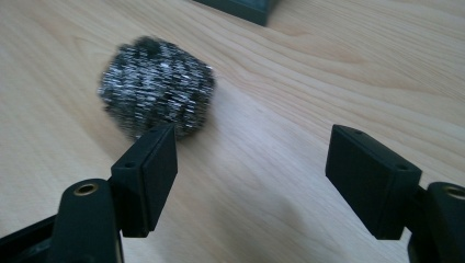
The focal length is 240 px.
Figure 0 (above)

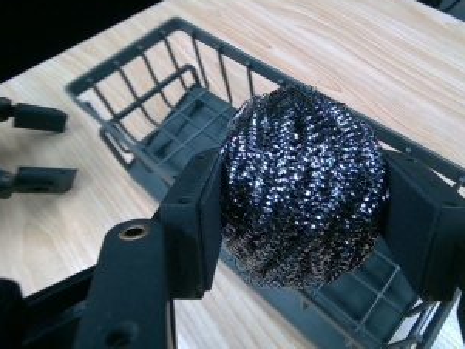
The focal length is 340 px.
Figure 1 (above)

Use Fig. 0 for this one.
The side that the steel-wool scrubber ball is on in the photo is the left.
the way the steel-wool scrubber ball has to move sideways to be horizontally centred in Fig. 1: left.
